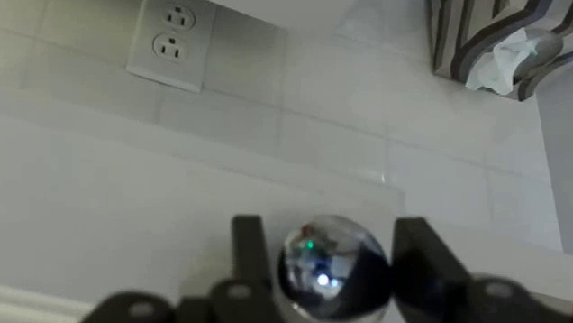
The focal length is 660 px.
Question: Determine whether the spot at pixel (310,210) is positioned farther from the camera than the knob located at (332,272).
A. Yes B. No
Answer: A. Yes

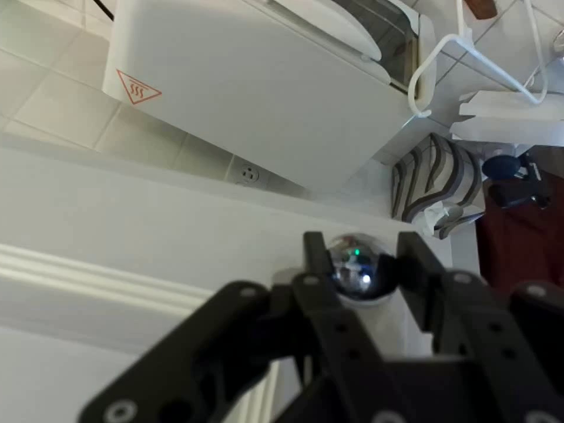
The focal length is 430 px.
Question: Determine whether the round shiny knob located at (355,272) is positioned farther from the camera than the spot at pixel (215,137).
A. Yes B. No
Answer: B. No

